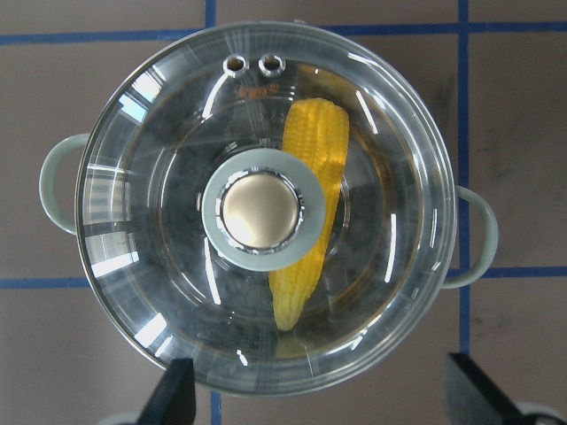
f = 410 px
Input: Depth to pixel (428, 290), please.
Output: Approximately 26.4 cm
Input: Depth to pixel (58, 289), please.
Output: Approximately 39.9 cm
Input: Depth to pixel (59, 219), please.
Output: Approximately 27.5 cm
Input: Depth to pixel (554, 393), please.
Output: Approximately 39.8 cm
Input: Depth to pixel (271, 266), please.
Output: Approximately 22.4 cm
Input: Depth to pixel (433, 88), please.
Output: Approximately 39.1 cm
